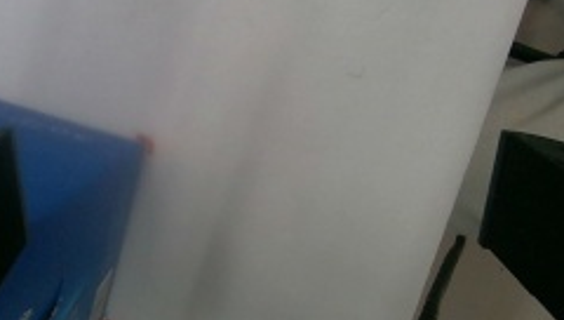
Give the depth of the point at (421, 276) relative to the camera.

In camera coordinates, the point at (421, 276) has a depth of 10.0 in.

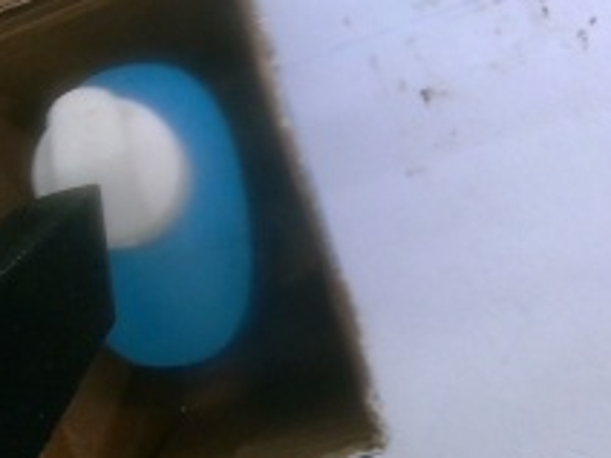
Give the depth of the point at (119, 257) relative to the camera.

In camera coordinates, the point at (119, 257) has a depth of 5.8 in.

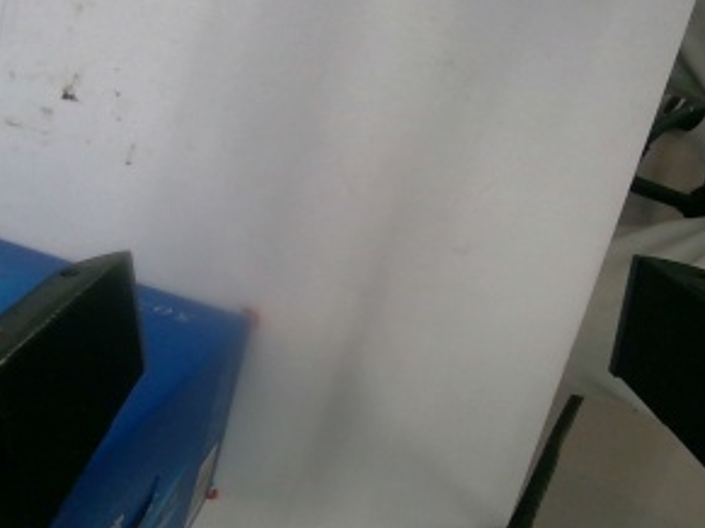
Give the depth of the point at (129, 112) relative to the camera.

In camera coordinates, the point at (129, 112) has a depth of 9.4 in.

